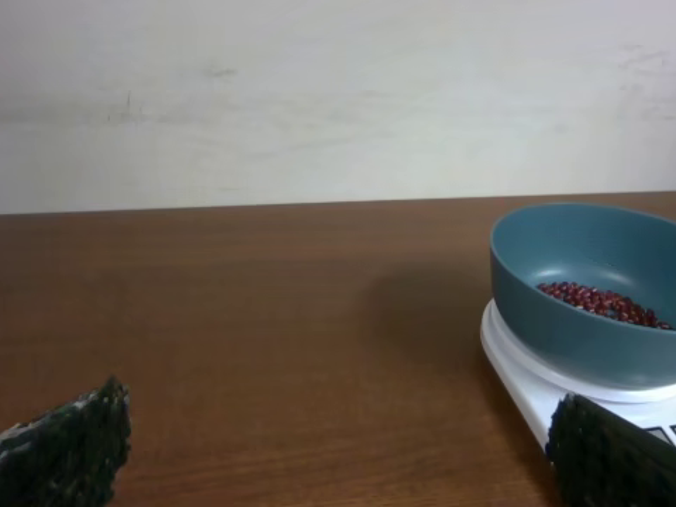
- Quick check: fingertips to the bowl at 624,290, along the approach axis, how far? Use millimetres. A rough figure will do. Spell it out.
- Two hundred fifty millimetres.
- Which direction, left or right, aligns the end effector with the bowl at 624,290?
- Right.
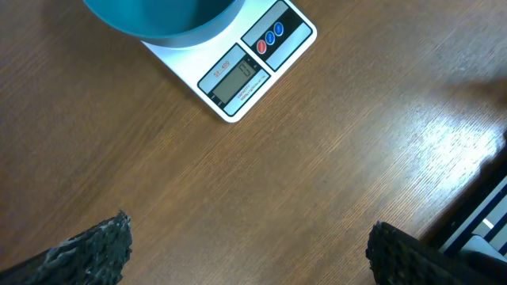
- Quick check: fingertips to the black rail at 483,214, along the approach axis, how far? Use millimetres. A rough figure will do. Spell it out.
- One hundred forty-nine millimetres.
- Which direction, left or right, aligns the end effector with the black rail at 483,214?
- Right.
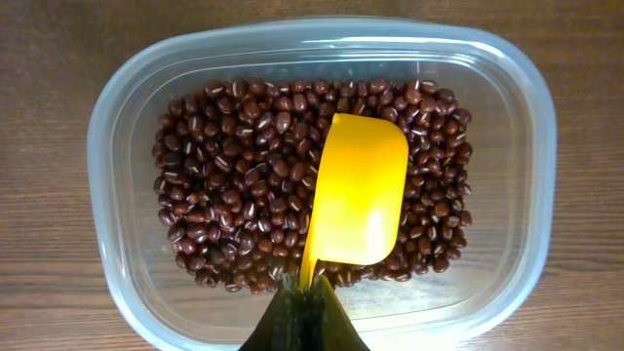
- Quick check: fingertips to the red-brown beans at 245,175, along the approach axis, how far? Use millimetres. A rough figure will do. Spell it out.
- Forty-one millimetres.
- Which direction, left or right, aligns the end effector with the red-brown beans at 245,175?
- Left.
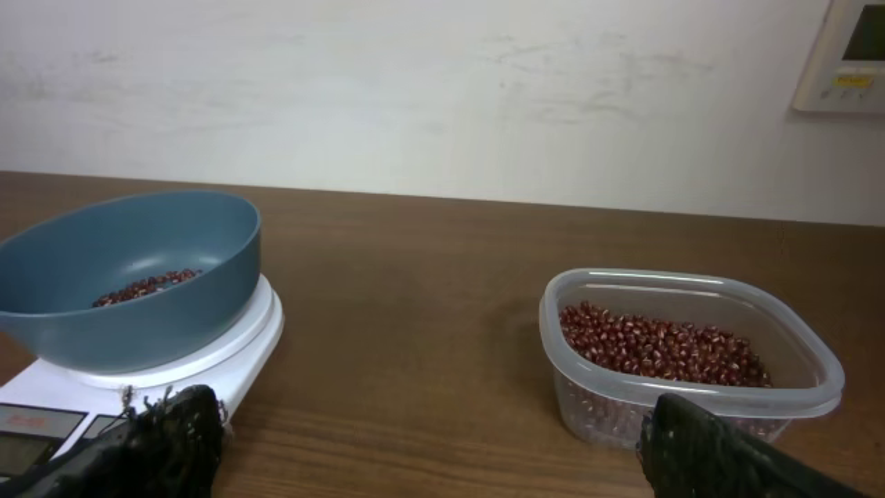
- Quick check: fingertips to the bowl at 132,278, along the approach axis, how far? Use millimetres. A rough figure will do. Spell it out.
- Two hundred forty-seven millimetres.
- Which direction, left or right, aligns the end effector with the bowl?
- Left.
